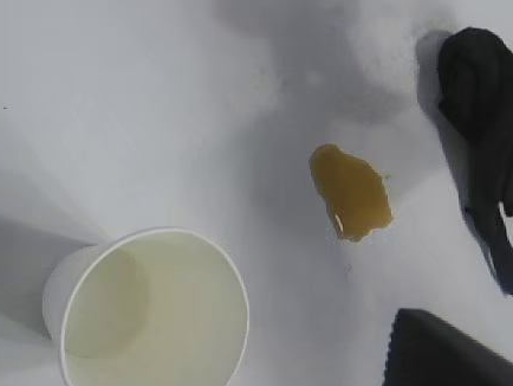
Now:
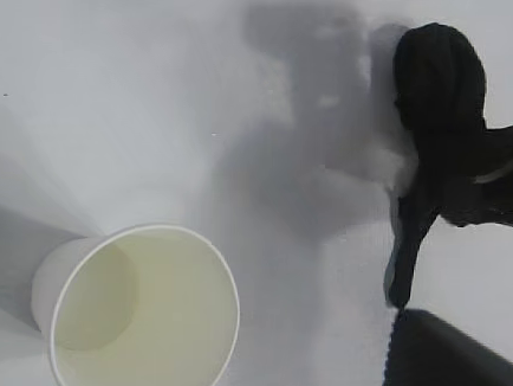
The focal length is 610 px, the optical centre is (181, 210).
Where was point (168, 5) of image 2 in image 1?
[164, 9]
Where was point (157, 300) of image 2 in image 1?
[167, 304]
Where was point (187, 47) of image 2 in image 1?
[185, 50]
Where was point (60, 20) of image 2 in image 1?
[57, 30]
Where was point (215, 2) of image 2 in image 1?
[211, 4]
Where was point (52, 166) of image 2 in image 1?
[56, 176]
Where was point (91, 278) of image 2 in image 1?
[100, 286]
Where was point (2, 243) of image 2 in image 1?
[10, 255]
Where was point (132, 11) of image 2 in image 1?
[129, 17]
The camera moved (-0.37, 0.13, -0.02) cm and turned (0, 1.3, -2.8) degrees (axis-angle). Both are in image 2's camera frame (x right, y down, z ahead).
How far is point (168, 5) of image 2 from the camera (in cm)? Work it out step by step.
Same point in image 1: (164, 9)
Lens distortion: small
With the camera's turn undone = (164, 9) rotated by (0, -1.3, 2.8) degrees = (160, 8)
Shift in x = 160 - 168 = -8 px, too small to triangulate
Estimated depth ≈ 29.1 cm
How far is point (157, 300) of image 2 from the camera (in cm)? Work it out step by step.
Same point in image 1: (167, 304)
Lens distortion: small
With the camera's turn undone = (167, 304) rotated by (0, -1.3, 2.8) degrees = (149, 303)
Shift in x = 149 - 157 = -8 px, too small to triangulate
Estimated depth ≈ 27.3 cm
